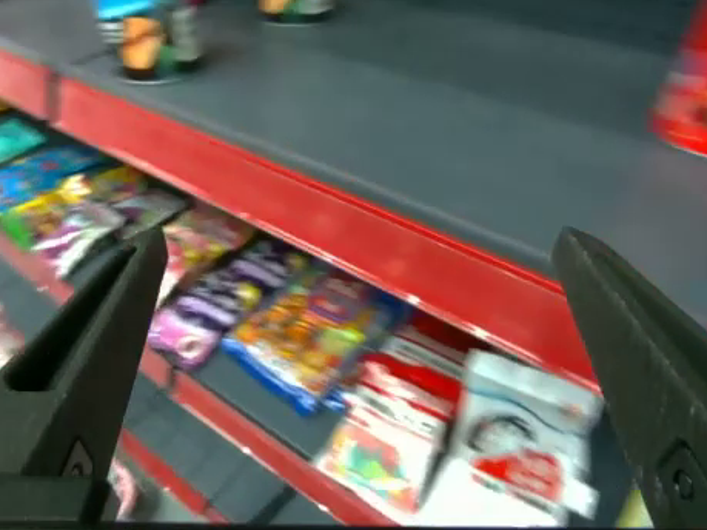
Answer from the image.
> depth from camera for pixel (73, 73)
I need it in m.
Maybe 0.363 metres.
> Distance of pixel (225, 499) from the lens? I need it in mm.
Depth: 941 millimetres.
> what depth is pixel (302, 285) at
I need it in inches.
Roughly 28.5 inches from the viewpoint.
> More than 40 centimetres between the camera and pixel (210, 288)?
yes
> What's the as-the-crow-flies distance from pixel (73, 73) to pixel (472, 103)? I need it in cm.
Roughly 28.9 centimetres.
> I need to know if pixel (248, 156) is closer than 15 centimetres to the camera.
no
